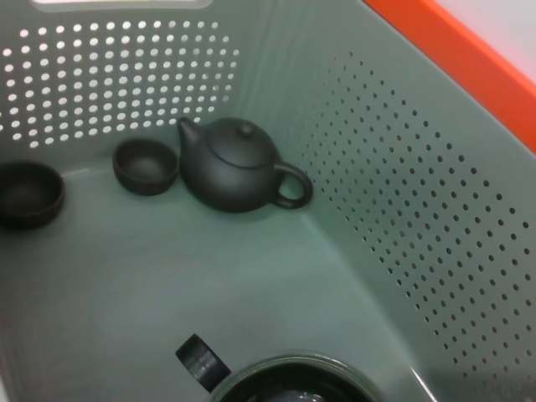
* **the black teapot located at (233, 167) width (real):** 83 mm
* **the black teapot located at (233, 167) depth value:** 369 mm
